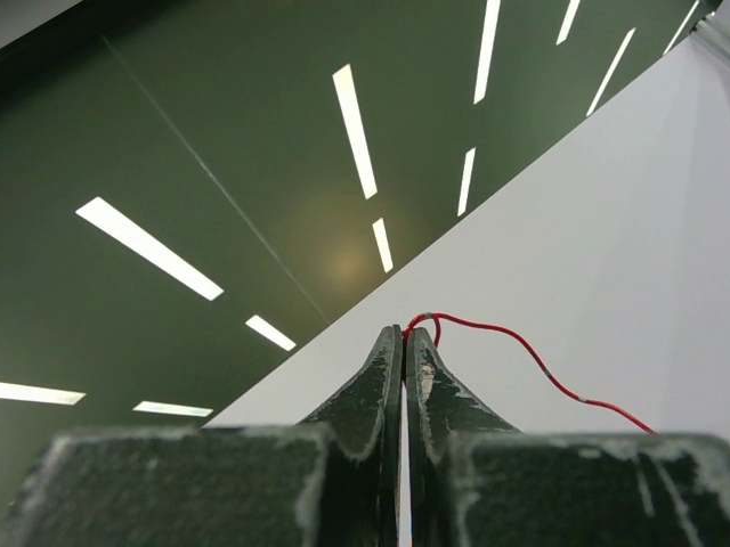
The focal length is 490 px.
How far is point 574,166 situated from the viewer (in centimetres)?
76.0

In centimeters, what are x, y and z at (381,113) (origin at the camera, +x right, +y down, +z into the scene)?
(4.4, -40.0, 123.0)

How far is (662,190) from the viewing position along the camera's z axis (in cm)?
73.0

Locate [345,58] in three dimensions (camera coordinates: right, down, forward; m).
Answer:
(-0.041, -0.465, 1.072)

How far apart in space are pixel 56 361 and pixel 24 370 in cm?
6.7

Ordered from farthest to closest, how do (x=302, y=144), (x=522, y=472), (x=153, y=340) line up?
(x=153, y=340) → (x=302, y=144) → (x=522, y=472)

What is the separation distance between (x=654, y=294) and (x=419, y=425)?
2.430ft

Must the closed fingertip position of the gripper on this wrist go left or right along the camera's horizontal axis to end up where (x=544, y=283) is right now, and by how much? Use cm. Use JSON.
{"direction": "right", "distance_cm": 25.6}

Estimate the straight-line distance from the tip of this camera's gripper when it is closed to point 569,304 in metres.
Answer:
0.62

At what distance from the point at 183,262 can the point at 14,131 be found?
0.42m

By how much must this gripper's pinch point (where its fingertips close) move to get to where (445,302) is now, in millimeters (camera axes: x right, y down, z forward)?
(108, 24, 575)

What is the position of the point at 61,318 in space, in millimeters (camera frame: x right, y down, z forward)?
(-729, 109, 1257)

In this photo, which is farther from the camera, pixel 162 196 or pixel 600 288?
pixel 162 196

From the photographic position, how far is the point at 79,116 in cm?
104.0

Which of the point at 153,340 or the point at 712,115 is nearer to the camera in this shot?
the point at 712,115

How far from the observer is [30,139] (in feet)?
3.41

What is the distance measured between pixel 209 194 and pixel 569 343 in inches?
34.07

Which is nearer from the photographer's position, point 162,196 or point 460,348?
point 460,348

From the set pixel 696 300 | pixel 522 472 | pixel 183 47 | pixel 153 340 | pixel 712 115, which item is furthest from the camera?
pixel 153 340

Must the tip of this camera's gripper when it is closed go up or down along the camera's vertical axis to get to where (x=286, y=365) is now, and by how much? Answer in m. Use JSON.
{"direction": "down", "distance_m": 0.113}

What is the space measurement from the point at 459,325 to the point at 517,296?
9.7 cm

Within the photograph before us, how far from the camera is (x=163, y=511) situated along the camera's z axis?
0.03m

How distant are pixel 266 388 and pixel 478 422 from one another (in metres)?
0.67

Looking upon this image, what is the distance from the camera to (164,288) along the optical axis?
4.366 ft

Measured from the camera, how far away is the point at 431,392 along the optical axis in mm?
92

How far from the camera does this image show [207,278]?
4.406 feet

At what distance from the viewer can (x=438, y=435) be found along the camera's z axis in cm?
7.1
